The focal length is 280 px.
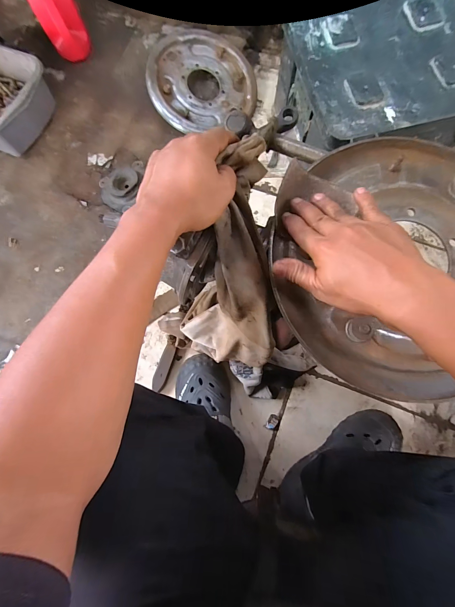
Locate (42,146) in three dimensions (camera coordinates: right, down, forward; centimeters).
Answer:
(-50.6, -42.8, 76.2)

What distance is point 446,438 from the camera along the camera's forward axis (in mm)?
588

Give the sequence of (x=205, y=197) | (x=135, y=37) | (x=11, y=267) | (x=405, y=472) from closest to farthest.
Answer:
(x=205, y=197), (x=405, y=472), (x=11, y=267), (x=135, y=37)

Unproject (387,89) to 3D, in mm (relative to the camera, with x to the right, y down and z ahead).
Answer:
(308, -410, 536)

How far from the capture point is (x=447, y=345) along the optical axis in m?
0.206

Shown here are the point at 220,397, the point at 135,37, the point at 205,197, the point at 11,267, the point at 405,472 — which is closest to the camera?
the point at 205,197

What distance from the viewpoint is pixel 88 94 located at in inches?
31.04

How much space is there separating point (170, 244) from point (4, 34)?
108.5 cm

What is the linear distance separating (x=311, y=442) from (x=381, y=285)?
0.494 m

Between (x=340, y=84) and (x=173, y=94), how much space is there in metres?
0.418

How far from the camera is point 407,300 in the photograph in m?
0.214

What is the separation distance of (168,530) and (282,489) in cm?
40.7

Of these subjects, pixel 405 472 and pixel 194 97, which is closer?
pixel 405 472

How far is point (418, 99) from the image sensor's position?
1.730ft

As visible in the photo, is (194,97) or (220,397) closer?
(220,397)

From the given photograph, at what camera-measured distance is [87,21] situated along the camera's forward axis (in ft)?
2.743

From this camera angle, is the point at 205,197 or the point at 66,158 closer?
the point at 205,197

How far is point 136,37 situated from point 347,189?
0.903 metres

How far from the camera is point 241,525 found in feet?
0.948

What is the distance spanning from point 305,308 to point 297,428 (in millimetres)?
412

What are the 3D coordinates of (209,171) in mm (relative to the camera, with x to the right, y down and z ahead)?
(-16, -118, 250)

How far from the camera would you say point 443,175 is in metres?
0.327

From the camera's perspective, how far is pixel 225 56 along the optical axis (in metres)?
0.753
